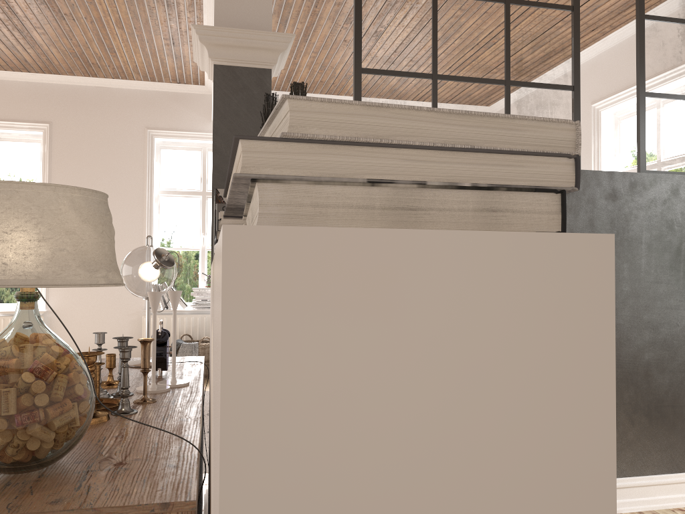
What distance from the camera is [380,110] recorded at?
0.34 metres

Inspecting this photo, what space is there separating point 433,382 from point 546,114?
2692 millimetres

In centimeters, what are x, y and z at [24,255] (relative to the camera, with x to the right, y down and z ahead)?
(-44, 0, 82)

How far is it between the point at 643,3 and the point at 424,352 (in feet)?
10.5

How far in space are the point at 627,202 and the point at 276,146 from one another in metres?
2.74

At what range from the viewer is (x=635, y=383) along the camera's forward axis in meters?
2.70

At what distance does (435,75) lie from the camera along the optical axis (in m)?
2.63

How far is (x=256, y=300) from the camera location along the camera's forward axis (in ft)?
1.00

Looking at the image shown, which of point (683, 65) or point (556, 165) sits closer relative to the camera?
point (556, 165)

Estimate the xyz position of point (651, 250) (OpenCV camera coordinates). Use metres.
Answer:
(1.43, -0.03, 2.74)

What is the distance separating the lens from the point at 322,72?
5.99 meters

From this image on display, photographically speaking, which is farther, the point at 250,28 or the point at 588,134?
the point at 588,134

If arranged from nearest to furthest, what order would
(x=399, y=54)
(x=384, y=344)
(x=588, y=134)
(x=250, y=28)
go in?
(x=384, y=344)
(x=250, y=28)
(x=399, y=54)
(x=588, y=134)

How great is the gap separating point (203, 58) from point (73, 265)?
1.78m

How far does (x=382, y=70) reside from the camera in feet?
8.47

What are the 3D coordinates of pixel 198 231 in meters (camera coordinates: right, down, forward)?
(-1.62, -0.29, 6.65)

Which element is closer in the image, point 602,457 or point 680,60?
point 602,457

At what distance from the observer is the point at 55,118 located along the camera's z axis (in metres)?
6.16

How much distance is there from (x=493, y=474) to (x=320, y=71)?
5.99 meters

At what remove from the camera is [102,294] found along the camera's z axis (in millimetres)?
6212

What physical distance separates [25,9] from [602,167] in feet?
16.2

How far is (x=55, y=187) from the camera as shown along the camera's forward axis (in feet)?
2.83

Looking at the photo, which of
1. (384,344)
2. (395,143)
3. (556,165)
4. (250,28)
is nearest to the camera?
(384,344)
